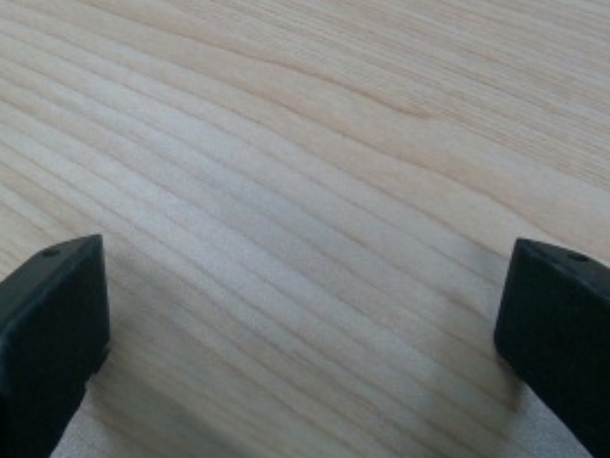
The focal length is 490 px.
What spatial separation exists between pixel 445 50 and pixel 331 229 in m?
0.069

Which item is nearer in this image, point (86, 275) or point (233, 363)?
point (86, 275)

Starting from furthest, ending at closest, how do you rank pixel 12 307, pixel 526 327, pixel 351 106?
pixel 351 106 > pixel 526 327 > pixel 12 307

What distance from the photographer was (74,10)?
14.3 cm

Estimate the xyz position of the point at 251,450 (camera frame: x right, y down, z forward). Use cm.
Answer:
(-1.0, 4.2, 9.0)

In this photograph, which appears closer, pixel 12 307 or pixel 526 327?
pixel 12 307

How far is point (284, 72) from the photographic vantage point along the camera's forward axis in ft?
0.449

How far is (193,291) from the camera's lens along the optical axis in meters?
0.104

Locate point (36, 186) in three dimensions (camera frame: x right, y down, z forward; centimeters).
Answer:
(-6.6, -1.0, 11.3)

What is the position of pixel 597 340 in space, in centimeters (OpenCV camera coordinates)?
(4.1, 1.6, 7.3)

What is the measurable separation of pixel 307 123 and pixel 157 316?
62 millimetres

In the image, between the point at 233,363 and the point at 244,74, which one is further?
the point at 244,74

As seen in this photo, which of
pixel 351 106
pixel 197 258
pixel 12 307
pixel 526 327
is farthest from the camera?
pixel 351 106

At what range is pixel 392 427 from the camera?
9.5 cm

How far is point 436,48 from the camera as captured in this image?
146 millimetres

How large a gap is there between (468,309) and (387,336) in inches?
0.74

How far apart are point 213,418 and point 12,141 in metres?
0.087

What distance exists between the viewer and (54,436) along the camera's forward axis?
0.064 meters

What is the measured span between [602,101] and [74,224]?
14.1 cm

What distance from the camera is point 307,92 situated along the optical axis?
13.4 centimetres

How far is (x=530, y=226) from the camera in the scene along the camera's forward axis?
11.9 centimetres

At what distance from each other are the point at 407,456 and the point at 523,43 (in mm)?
120

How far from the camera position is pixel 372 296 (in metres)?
0.107
